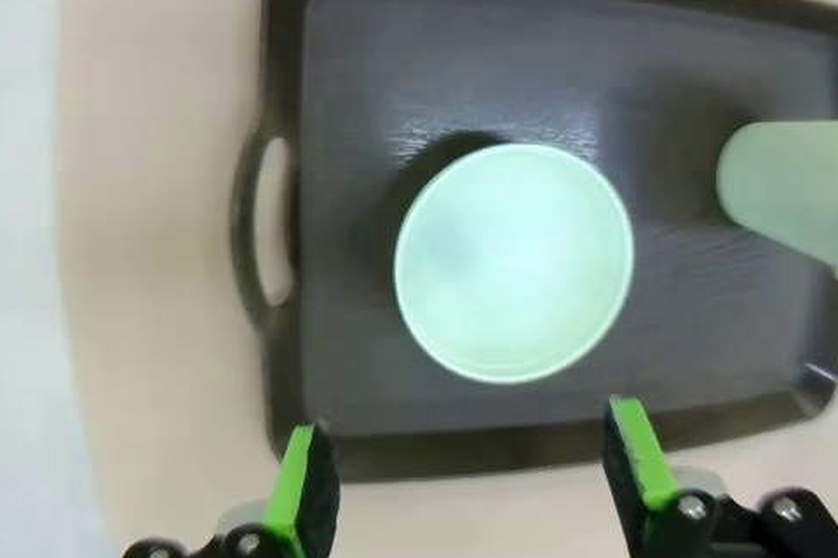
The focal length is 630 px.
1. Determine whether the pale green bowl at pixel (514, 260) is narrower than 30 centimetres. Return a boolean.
True
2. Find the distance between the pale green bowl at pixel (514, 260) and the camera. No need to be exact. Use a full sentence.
Looking through the camera, the pale green bowl at pixel (514, 260) is about 32 centimetres away.
